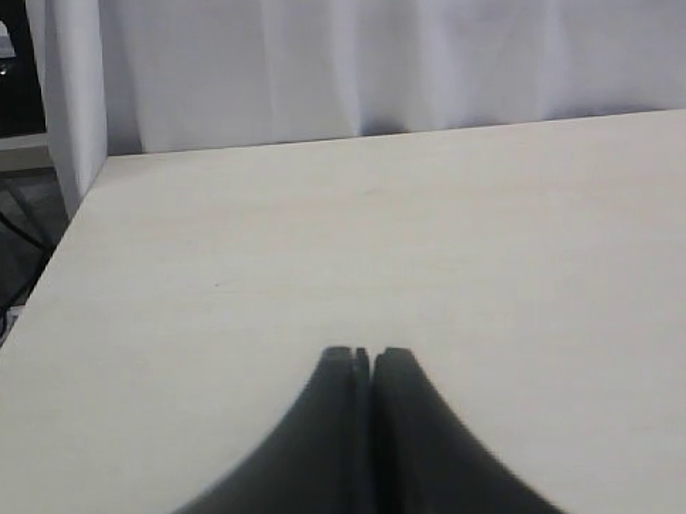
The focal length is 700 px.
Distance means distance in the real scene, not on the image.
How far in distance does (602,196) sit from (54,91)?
522mm

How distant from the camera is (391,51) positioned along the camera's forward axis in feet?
2.201

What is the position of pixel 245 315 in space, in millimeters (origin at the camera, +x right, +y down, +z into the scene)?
(-66, 40, 478)

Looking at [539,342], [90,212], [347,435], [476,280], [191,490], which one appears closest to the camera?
[347,435]

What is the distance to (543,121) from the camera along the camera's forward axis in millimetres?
699

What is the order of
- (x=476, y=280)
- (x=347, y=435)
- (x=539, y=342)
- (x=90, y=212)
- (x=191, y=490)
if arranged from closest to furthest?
1. (x=347, y=435)
2. (x=191, y=490)
3. (x=539, y=342)
4. (x=476, y=280)
5. (x=90, y=212)

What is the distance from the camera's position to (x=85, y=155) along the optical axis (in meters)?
0.710

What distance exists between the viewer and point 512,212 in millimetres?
554

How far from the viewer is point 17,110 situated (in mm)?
870

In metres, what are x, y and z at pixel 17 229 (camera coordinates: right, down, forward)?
(-0.416, -0.036, 0.926)

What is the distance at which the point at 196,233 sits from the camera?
0.579 m

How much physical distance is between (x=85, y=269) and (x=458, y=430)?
1.673 feet

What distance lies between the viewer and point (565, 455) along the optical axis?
35.0 cm

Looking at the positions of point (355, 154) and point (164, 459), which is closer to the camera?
point (164, 459)

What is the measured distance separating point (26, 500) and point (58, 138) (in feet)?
1.467

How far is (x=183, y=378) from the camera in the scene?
432 millimetres

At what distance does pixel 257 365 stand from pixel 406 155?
0.303 m

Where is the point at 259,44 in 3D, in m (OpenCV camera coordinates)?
(-0.080, -0.203, 0.672)

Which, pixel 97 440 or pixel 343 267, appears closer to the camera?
pixel 97 440

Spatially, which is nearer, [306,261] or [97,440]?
[97,440]

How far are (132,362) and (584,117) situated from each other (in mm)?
499

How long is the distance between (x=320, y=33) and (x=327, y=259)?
25.4 cm

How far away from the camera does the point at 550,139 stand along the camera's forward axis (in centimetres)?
66.1
